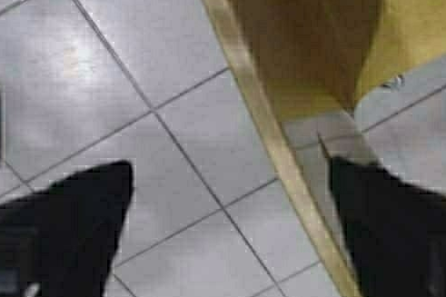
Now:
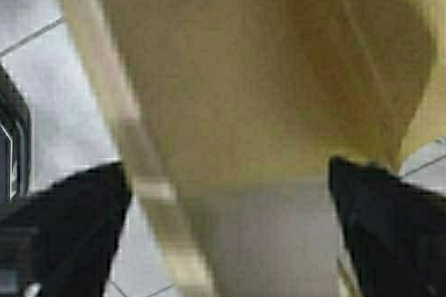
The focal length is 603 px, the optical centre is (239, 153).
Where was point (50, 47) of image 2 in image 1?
[19, 24]
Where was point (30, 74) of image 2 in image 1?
[0, 52]
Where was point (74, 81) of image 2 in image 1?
[43, 56]
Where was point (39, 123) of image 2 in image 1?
[10, 100]
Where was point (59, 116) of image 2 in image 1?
[30, 92]
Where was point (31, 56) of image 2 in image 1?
[1, 34]
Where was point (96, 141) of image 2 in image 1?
[67, 114]
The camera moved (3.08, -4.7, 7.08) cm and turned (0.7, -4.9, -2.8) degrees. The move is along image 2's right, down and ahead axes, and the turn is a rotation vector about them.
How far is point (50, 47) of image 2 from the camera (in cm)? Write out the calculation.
Match in image 1: (19, 24)
Lens distortion: small
Corrected for the turn = (19, 24) rotated by (-0.7, 4.9, 2.8) degrees = (82, 26)
Disparity in x = 82 - 50 = 32 px
Pixels from centre = 82 - 239 = -157 px
Depth = (focal length * move right - pixels from centre * move ahead) / disparity = (603 * 3.08 - (-157) * 7.08) / 32 = (1857.24 - (-1111.56)) / 32 = 2968.8 / 32 = 92.8 cm
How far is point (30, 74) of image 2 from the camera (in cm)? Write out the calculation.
Match in image 1: (0, 52)
Lens distortion: small
Corrected for the turn = (0, 52) rotated by (-0.7, 4.9, 2.8) degrees = (63, 52)
Disparity in x = 63 - 30 = 33 px
Pixels from centre = 63 - 239 = -176 px
Depth = (focal length * move right - pixels from centre * move ahead) / disparity = (603 * 3.08 - (-176) * 7.08) / 33 = (1857.24 - (-1246.08)) / 33 = 3103.32 / 33 = 94.0 cm
